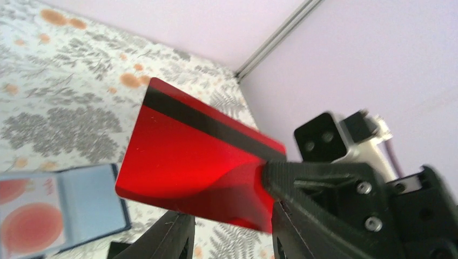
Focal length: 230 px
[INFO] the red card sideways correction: 1.5 centimeters left
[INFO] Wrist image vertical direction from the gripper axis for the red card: up
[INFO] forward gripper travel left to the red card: 0.9 centimeters
